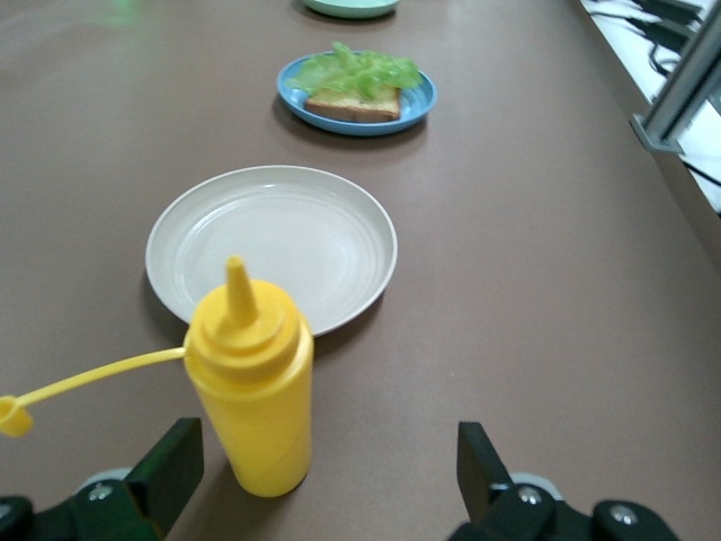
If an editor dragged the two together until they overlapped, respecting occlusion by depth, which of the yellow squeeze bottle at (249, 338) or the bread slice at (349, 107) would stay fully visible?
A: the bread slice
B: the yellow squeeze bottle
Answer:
B
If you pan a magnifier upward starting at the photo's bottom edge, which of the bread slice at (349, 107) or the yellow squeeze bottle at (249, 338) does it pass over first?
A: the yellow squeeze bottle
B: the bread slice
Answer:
A
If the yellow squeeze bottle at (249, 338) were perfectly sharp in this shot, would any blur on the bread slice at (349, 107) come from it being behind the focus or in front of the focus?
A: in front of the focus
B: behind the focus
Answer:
B
